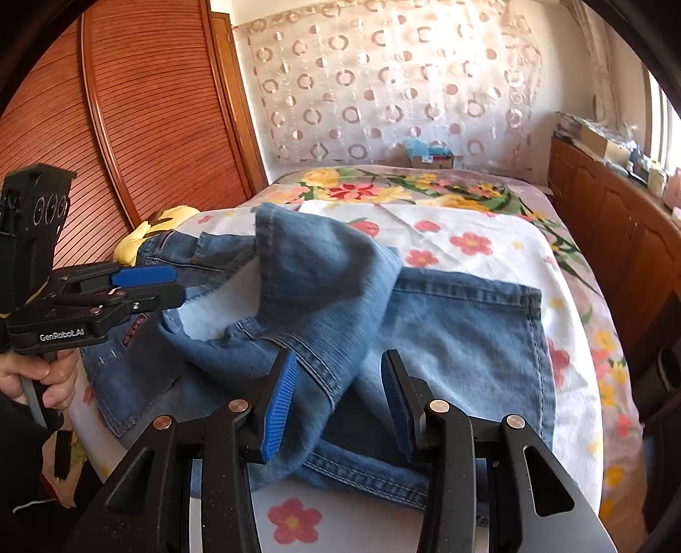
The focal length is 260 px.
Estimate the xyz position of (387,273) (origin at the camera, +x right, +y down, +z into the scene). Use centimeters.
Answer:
(3.8, -1.4, 19.5)

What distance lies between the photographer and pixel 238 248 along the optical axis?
285mm

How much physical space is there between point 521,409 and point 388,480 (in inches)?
4.00

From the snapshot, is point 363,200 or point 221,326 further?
point 363,200

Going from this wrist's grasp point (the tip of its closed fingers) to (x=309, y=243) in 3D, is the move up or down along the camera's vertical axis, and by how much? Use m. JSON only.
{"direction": "up", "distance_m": 0.076}

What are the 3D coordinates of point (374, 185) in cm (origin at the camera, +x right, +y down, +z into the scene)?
(17.3, -49.8, 115.9)

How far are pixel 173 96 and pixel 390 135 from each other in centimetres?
152.1

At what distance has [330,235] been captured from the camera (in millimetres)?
217

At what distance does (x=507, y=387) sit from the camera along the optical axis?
0.149 m

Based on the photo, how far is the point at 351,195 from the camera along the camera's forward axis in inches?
43.72

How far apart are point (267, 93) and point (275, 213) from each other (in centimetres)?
218.1

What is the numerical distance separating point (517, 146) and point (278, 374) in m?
2.146

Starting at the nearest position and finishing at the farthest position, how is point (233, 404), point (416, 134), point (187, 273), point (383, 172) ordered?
point (233, 404)
point (187, 273)
point (383, 172)
point (416, 134)

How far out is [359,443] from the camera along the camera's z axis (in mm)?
141

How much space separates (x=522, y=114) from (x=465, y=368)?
2051 mm

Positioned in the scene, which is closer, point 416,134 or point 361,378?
point 361,378

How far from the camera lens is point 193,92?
0.794 m

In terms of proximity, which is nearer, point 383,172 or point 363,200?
point 363,200

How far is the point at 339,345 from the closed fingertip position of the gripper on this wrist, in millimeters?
28

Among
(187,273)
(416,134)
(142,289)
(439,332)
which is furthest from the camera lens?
(416,134)

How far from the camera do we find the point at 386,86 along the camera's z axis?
1.445 metres

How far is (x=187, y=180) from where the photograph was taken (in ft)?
3.009

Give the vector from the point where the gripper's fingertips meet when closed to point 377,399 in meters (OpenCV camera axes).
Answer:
(0.023, 0.029, 0.020)

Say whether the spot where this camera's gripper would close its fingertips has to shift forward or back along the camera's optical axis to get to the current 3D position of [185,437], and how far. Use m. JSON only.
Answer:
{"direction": "back", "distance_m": 0.064}

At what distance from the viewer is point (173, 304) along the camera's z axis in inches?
6.13

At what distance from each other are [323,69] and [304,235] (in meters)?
2.024

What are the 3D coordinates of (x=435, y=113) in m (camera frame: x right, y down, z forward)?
(0.708, -1.292, 1.489)
